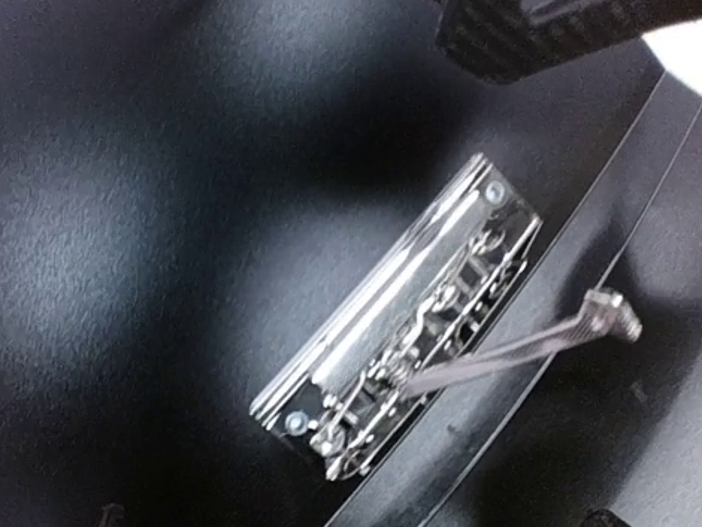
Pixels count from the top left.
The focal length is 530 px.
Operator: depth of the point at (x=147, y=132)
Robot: 13 centimetres
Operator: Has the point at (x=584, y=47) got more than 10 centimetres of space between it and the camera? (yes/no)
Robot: no
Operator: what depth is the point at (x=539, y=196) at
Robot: 16 centimetres
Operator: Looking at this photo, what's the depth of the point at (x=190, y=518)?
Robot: 12 centimetres
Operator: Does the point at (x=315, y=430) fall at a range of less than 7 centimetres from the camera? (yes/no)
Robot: no
